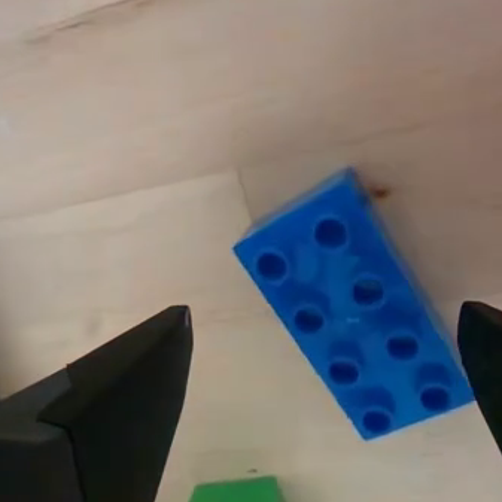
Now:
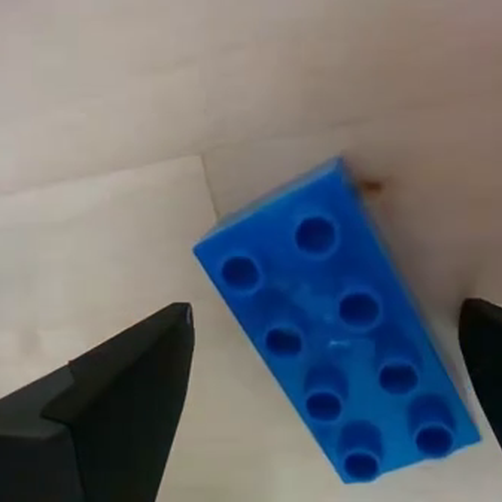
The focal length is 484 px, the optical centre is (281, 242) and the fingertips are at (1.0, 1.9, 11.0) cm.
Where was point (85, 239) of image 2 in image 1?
[141, 240]
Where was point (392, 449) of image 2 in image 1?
[402, 407]
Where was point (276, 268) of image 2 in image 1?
[300, 262]
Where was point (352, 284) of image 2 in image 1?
[362, 272]
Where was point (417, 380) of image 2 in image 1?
[419, 349]
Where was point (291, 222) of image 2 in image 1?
[310, 224]
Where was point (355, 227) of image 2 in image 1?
[362, 226]
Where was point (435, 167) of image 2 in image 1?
[431, 175]
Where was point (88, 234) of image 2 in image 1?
[144, 236]
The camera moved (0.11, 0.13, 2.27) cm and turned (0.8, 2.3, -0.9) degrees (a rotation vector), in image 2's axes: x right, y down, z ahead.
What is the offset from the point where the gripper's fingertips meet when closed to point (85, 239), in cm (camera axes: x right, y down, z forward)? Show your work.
In image 1: (141, 240)
Lens distortion: small
Without the rotation = (141, 240) rotated by (-0.8, -2.3, 0.9) degrees = (120, 244)
Shift in x = 120 − 85 = 35 px
Pixels from centre = 120 − 281 = -161 px
Depth = (focal length × move right − pixels from centre × move ahead) ÷ shift = (484 × 0.11 − (-161) × 2.27) ÷ 35 = (53.24 − (-365.47)) ÷ 35 = 418.71 ÷ 35 = 12.0 cm
Right of the camera = (x − centre x) × depth ÷ focal length = (85 − 281) × 12.0 ÷ 484 = -4.9 cm
Down from the camera = (y − centre y) × depth ÷ focal length = (239 − 242) × 12.0 ÷ 484 = -0.1 cm
From the fingertips = (right, down, depth) − fingertips = (-4.9, -0.1, 12.0) − (1.0, 1.9, 11.0) = (-5.9, -2.0, 1.0) cm
Between the fingers? no
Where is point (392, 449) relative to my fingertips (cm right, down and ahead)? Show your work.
In image 1: (402, 407)
Lens distortion: small
Without the rotation = (402, 407) rotated by (-0.8, -2.3, 0.9) degrees = (379, 415)
Shift in y = 415 − 449 = -34 px
Pixels from centre = 415 − 242 = 173 px
Depth = (focal length × move down − pixels from centre × move ahead) ÷ shift = (484 × 0.13 − 173 × 2.27) ÷ (-34) = (62.92 − 392.71) ÷ (-34) = -329.79 ÷ (-34) = 9.7 cm
Right of the camera = (x − centre x) × depth ÷ focal length = (392 − 281) × 9.7 ÷ 484 = 2.2 cm
Down from the camera = (y − centre y) × depth ÷ focal length = (449 − 242) × 9.7 ÷ 484 = 4.1 cm
From the fingertips = (right, down, depth) − fingertips = (2.2, 4.1, 9.7) − (1.0, 1.9, 11.0) = (1.2, 2.2, -1.3) cm
Between the fingers? maybe
